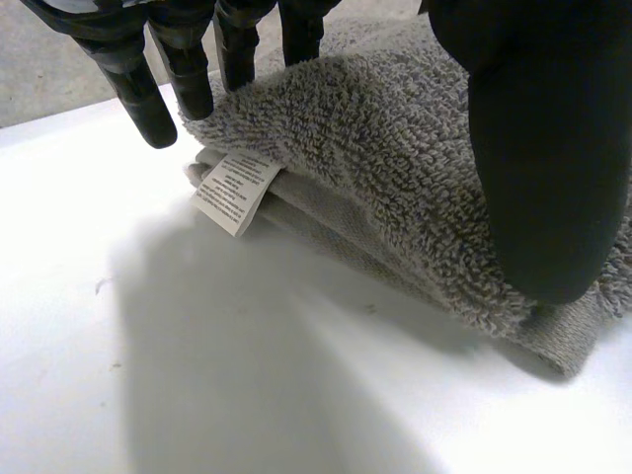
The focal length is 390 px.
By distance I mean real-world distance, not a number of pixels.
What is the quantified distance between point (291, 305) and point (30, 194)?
1.004 ft

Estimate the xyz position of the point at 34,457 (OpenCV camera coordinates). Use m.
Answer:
(-0.163, 0.125, 0.221)

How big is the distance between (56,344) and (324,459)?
204 millimetres

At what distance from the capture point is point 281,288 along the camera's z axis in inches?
11.99

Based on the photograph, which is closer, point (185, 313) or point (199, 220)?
point (185, 313)

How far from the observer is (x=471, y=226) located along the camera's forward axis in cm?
21.5

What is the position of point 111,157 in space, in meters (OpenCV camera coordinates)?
(-0.235, -0.094, 0.439)

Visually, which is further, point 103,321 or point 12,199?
point 12,199

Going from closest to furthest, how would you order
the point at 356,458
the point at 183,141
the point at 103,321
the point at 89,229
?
the point at 356,458
the point at 103,321
the point at 89,229
the point at 183,141

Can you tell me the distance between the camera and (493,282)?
0.209 metres

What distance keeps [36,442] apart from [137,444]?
6.0cm

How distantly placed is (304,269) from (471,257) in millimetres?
143

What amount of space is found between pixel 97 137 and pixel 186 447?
40.2cm

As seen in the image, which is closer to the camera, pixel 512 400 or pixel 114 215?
pixel 512 400

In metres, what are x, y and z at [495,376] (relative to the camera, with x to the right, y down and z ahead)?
(0.115, 0.088, 0.249)

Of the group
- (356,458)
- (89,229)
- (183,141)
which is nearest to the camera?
(356,458)

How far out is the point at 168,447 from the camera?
0.224 m

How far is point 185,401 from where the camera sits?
9.55 inches

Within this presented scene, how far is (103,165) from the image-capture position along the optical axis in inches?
16.80

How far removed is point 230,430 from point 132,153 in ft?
1.124

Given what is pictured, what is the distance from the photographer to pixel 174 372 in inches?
10.10

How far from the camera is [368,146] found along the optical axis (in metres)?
0.236

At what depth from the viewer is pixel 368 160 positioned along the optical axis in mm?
235
